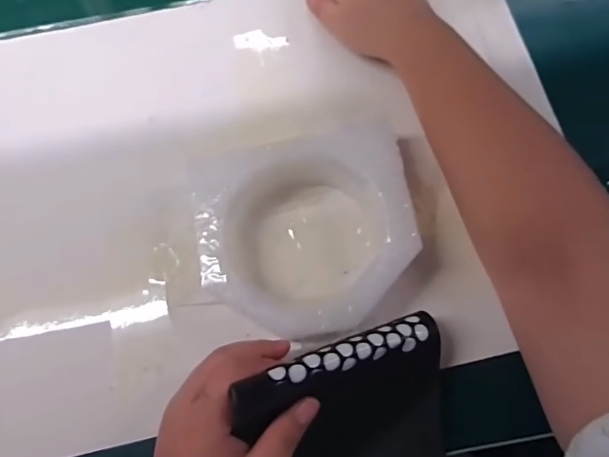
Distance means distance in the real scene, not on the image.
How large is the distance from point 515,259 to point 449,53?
155mm

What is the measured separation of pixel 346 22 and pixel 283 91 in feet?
0.237

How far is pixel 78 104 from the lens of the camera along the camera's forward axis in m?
0.396

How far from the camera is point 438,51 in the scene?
0.343 metres

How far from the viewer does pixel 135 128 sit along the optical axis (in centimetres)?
38.8

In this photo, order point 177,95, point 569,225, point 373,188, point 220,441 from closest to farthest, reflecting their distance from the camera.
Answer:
point 220,441, point 569,225, point 373,188, point 177,95

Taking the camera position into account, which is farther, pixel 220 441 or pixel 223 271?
pixel 223 271

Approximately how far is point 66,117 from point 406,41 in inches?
11.03

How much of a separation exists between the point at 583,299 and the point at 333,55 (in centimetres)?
25.9

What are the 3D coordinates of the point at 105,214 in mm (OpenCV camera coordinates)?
(-158, -11, 376)

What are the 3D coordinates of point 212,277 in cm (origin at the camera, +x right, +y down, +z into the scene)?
(-6.0, 3.2, 30.8)

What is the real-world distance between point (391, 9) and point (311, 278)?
208 mm

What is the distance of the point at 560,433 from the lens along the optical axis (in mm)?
267

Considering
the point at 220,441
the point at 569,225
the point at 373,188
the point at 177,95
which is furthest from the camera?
the point at 177,95

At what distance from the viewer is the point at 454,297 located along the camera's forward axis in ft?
1.097

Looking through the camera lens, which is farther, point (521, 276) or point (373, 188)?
point (373, 188)

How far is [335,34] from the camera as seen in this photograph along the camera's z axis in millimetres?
388

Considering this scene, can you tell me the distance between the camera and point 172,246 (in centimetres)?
35.2

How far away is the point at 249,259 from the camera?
34.1cm

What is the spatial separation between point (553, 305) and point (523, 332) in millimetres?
30

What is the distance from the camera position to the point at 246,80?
399 mm

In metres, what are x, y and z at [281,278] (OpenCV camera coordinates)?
(-0.017, 0.036, 0.343)

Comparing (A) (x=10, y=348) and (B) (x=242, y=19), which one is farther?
(B) (x=242, y=19)
